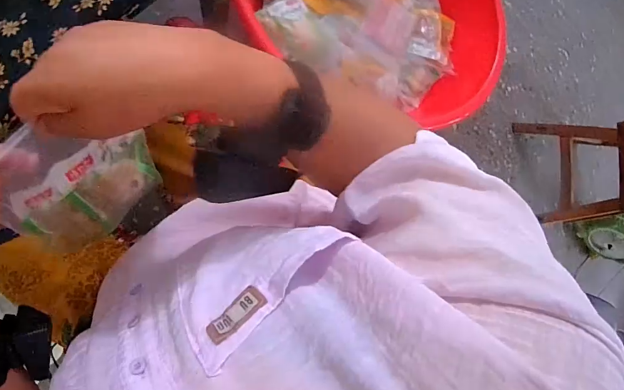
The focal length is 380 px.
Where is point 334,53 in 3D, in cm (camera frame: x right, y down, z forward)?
(5.5, -29.9, 77.9)

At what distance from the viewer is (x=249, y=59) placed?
0.188 meters

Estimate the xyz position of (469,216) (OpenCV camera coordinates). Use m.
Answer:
(0.083, 0.011, 0.188)

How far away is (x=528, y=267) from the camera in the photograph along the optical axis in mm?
147

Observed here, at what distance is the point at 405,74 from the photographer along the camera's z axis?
2.812 ft

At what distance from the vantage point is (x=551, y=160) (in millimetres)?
1074

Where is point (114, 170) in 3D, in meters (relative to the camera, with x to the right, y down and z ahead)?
(-0.157, -0.021, 0.278)

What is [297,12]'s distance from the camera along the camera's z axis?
0.784 m

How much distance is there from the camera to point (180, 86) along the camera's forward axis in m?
0.166

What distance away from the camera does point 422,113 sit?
0.835 meters

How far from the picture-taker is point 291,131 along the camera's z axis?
0.224m

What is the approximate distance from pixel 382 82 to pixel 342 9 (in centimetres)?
19.5

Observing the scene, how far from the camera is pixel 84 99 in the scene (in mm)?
156
